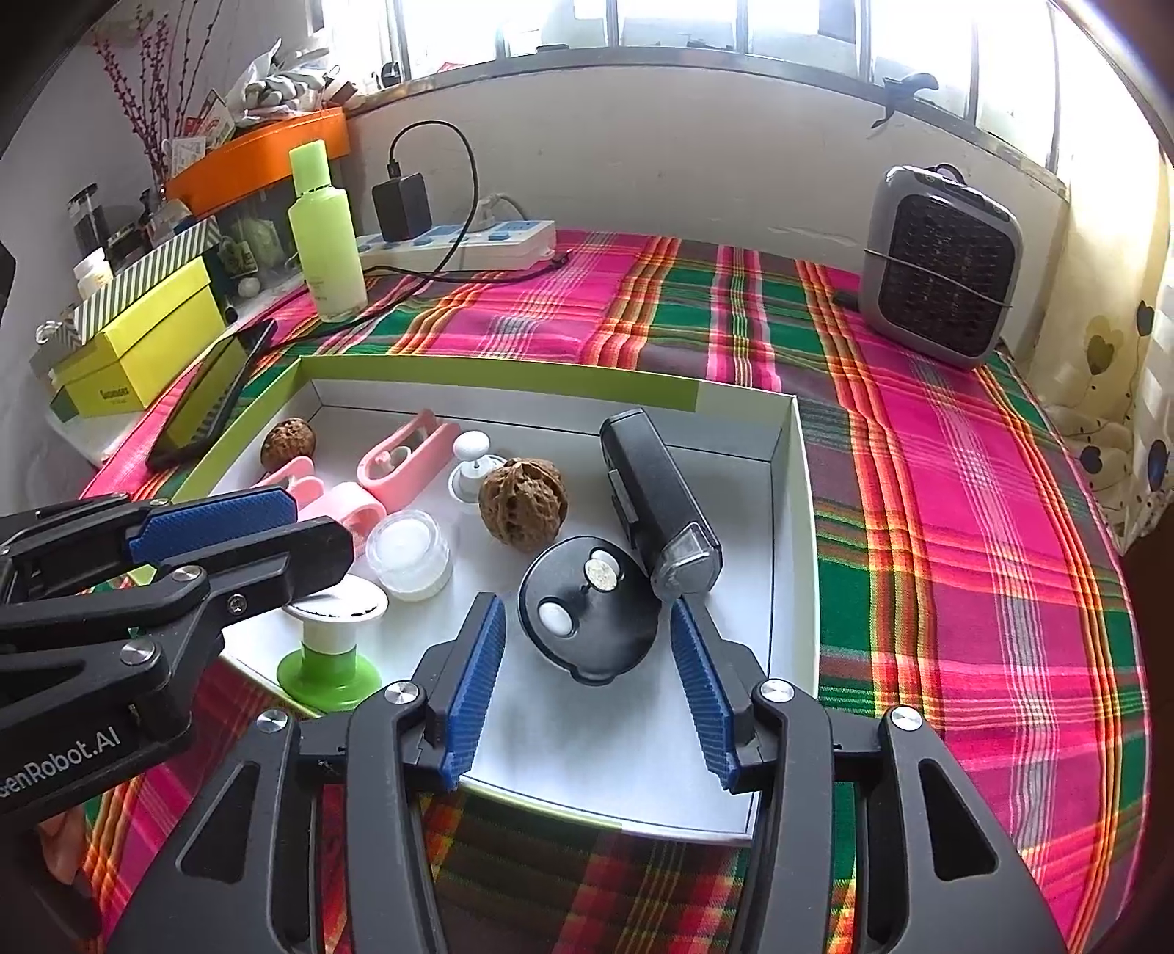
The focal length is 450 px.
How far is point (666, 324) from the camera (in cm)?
26.4
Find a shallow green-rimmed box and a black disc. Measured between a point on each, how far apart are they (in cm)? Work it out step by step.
Shallow green-rimmed box: pixel (797, 470), depth ≈ 13.8 cm
Black disc: pixel (588, 621), depth ≈ 11.7 cm
Gap across the image ≈ 8.1 cm
Depth gap = 13.8 − 11.7 = 2.1 cm
Total distance = √(gap across the image² + depth gap²) = √(8.1² + 2.1²) = 8.4 cm
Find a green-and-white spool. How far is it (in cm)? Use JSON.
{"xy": [332, 646], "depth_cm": 10.4}
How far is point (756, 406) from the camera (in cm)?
16.1
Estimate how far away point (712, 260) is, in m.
0.35
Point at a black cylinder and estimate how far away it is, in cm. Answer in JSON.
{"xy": [657, 489], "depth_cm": 13.7}
